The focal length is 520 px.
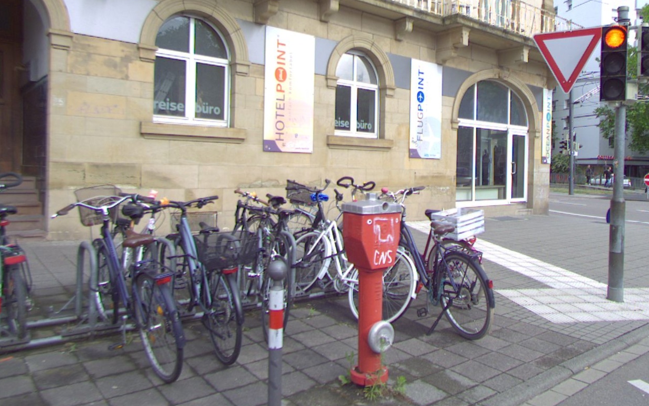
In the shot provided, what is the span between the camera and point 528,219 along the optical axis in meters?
13.4

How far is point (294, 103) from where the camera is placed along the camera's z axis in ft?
32.6

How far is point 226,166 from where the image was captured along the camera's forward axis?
30.2 ft

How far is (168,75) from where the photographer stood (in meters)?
10.7

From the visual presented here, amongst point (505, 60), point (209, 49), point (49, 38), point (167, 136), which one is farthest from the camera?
point (505, 60)

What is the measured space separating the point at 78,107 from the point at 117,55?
3.11 feet

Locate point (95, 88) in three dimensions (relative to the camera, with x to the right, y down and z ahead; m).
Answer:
(-3.35, -1.62, 7.86)

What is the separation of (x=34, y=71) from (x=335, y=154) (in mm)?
5326

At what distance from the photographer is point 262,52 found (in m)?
9.47

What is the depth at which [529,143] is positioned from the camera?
602 inches

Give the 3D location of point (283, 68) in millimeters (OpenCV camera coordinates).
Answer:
(-759, -2414, 9726)

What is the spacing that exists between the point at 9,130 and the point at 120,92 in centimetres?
303

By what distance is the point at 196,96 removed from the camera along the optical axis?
1090 centimetres

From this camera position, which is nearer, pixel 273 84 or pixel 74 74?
pixel 74 74

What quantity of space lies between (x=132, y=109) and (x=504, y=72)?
10.0 meters

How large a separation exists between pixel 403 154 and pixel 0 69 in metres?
7.93

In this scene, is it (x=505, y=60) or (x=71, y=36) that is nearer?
(x=71, y=36)

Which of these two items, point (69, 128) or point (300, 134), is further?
point (300, 134)

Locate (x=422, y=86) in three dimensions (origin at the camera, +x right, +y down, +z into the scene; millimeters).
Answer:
(2290, -2628, 12000)

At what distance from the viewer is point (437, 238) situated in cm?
543

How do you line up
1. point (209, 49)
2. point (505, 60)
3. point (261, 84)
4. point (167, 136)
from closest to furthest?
point (167, 136)
point (261, 84)
point (209, 49)
point (505, 60)

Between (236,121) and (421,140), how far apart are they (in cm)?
477

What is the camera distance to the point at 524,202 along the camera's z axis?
15.3 metres
